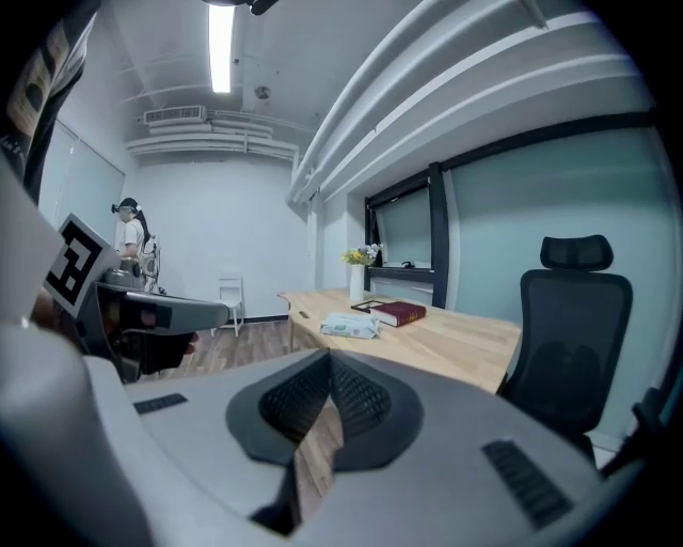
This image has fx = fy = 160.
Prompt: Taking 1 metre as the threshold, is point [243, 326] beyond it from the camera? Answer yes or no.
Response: Yes.

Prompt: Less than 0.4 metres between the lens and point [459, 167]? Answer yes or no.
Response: No.

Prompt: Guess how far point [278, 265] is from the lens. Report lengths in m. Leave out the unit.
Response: 2.46

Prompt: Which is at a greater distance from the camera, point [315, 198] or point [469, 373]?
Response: point [315, 198]

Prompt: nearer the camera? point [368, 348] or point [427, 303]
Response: point [368, 348]

